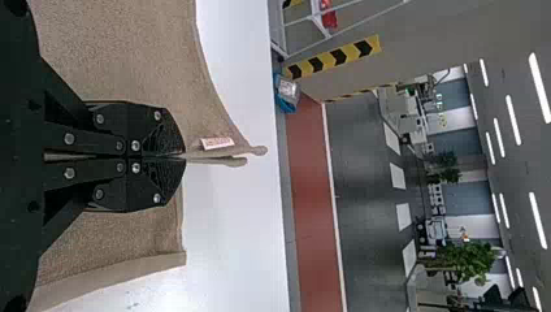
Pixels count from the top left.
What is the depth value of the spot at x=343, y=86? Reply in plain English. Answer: The range from the camera to the spot at x=343, y=86 is 260 cm.
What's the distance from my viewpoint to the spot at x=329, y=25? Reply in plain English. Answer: Along the camera's viewing axis, the spot at x=329, y=25 is 199 cm out.
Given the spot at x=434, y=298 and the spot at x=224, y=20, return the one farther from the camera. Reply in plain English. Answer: Between the spot at x=434, y=298 and the spot at x=224, y=20, the greater distance from the camera belongs to the spot at x=434, y=298.
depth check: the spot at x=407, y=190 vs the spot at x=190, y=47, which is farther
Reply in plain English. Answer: Of the spot at x=407, y=190 and the spot at x=190, y=47, the camera is farther from the spot at x=407, y=190.
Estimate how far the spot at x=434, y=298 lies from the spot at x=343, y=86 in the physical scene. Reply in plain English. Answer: distance from the spot at x=343, y=86 to the spot at x=434, y=298 is roughly 523 cm
